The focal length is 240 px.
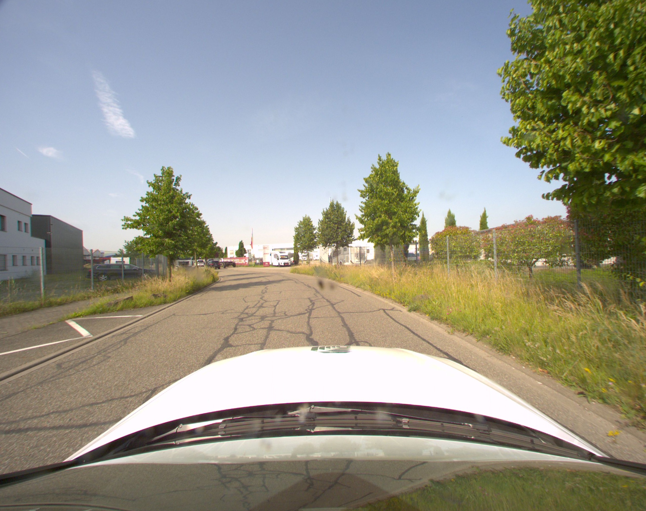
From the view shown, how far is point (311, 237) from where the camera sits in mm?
24330

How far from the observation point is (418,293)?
6.84 m

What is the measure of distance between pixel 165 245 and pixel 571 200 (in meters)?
13.0

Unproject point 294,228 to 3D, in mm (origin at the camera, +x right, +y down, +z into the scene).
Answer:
(-3340, -2586, 24732)

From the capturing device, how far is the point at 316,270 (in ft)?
62.8

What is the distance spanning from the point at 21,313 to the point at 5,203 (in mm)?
29374

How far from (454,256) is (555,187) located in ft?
27.3

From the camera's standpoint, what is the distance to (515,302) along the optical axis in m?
4.89

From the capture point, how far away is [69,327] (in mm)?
5766

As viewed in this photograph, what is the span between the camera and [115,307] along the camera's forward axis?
7652 millimetres

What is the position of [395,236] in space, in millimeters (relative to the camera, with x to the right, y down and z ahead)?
(2882, -742, 10222)

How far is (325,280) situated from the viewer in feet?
49.3

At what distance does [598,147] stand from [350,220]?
52.3 ft

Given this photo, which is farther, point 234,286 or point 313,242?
point 313,242

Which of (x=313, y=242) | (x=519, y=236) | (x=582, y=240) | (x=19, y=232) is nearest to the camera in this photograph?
(x=582, y=240)

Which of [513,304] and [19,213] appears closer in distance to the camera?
[513,304]

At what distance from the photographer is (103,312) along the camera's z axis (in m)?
7.30

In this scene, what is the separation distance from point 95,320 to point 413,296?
8.46 meters

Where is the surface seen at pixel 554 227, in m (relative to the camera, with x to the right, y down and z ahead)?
(7.40, -0.86, 7.87)

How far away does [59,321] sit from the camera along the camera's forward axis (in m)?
6.28

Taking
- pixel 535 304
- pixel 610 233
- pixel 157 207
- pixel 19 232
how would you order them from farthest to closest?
pixel 19 232
pixel 157 207
pixel 610 233
pixel 535 304

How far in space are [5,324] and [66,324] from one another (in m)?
1.59

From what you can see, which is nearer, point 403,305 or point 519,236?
point 403,305
